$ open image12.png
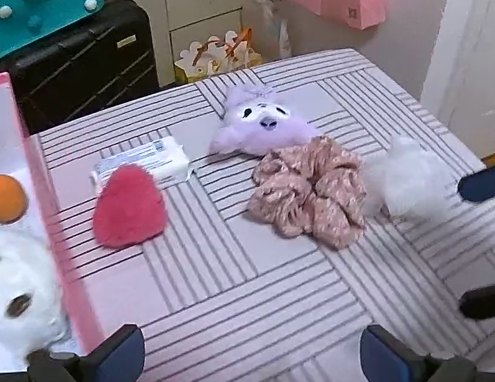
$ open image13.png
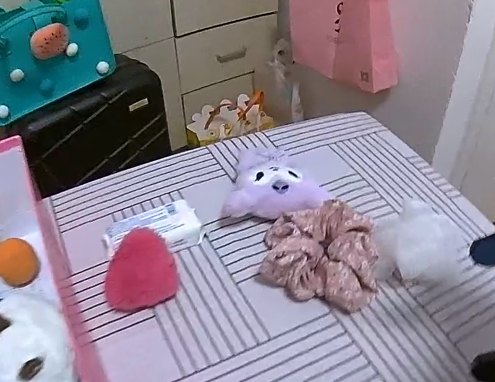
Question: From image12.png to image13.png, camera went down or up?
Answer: Up

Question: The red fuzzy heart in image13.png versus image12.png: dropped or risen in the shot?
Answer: Dropped

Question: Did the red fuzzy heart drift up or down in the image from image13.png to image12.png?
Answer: Up

